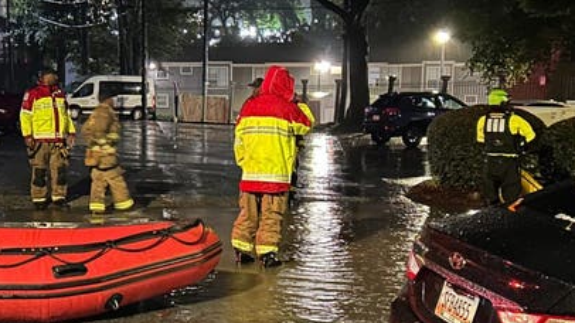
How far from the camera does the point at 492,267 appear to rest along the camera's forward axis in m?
4.06

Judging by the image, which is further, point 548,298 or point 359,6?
point 359,6

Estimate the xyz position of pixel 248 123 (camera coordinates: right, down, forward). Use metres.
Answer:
(-0.34, -0.33, 8.74)

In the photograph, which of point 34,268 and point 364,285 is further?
point 364,285

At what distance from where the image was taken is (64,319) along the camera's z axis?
6.76 meters

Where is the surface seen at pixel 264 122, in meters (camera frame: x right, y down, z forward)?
(-0.21, -0.34, 8.70)

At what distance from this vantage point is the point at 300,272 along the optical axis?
8989 millimetres

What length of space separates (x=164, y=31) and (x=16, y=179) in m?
41.8

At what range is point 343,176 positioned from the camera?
18.6 m

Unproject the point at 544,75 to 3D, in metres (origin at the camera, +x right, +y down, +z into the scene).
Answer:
(8.55, -2.83, 34.10)

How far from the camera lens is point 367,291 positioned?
8306 mm

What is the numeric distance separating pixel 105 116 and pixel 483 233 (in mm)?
7710

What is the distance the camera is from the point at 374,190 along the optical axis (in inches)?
638

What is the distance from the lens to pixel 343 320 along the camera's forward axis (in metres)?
7.24

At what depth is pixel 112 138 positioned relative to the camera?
37.9 ft

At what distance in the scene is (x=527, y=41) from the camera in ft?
90.4

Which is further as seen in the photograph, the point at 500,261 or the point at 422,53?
the point at 422,53

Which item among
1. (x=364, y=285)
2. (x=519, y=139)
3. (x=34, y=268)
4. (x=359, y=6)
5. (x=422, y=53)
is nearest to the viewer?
(x=34, y=268)

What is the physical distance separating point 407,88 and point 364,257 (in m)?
32.1

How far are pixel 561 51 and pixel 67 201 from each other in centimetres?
2142

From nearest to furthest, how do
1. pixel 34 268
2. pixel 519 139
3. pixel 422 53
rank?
pixel 34 268 → pixel 519 139 → pixel 422 53

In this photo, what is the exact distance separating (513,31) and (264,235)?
2006 cm

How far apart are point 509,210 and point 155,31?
51782 mm
